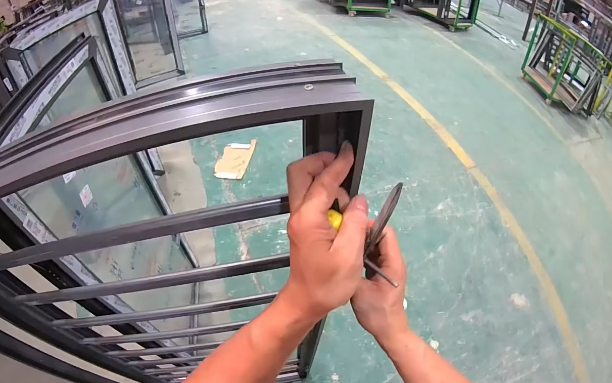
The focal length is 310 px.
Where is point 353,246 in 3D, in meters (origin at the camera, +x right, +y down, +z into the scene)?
(0.041, 0.046, 0.264)

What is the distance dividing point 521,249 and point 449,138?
98.2 centimetres

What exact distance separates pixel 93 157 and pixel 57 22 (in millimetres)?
1380

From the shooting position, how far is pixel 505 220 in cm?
191.7

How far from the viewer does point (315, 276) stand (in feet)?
0.851

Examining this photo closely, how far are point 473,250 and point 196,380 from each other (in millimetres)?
1914

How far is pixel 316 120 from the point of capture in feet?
0.987

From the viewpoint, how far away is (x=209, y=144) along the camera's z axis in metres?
2.224

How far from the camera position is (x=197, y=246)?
5.237ft

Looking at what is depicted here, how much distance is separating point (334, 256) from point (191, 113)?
167 millimetres

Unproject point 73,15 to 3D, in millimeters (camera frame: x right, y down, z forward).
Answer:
(-1018, -900, 981)

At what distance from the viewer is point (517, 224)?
1909 mm

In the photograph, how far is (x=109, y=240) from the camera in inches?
12.91

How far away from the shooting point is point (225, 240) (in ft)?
5.702

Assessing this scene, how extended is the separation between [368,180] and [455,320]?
98.9cm

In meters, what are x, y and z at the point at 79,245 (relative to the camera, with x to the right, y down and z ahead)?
(-0.286, 0.060, 0.316)

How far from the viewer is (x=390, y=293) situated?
341 mm

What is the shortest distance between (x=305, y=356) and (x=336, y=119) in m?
1.050
